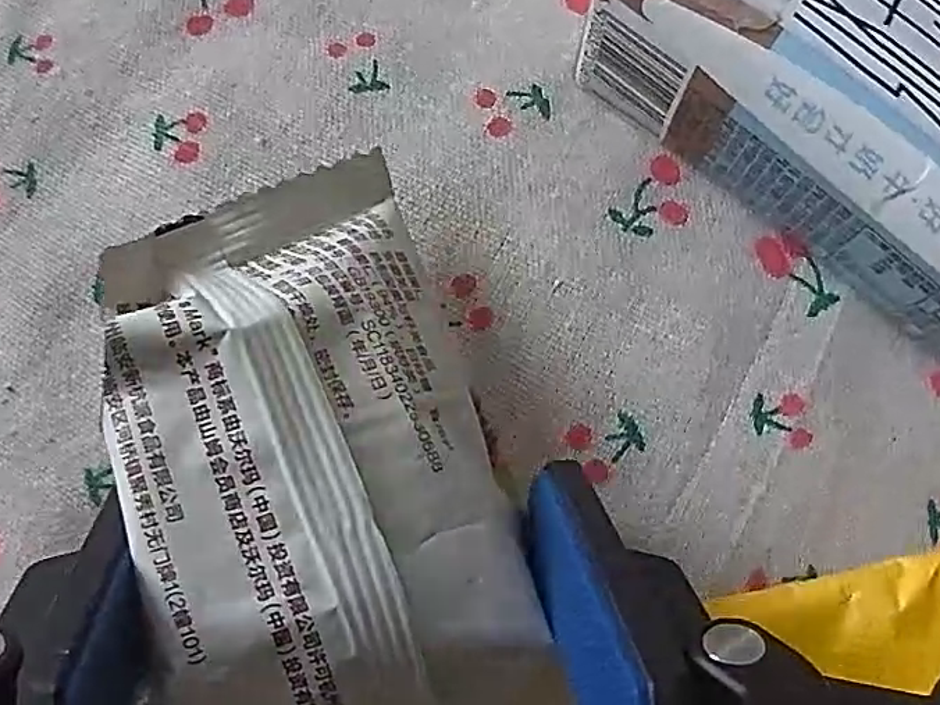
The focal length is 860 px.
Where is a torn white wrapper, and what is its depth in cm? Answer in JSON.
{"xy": [345, 620], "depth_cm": 9.3}
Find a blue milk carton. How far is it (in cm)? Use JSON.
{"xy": [769, 29], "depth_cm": 11.0}
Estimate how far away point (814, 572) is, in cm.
11.8
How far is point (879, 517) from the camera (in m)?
0.120
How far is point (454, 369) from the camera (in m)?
0.110
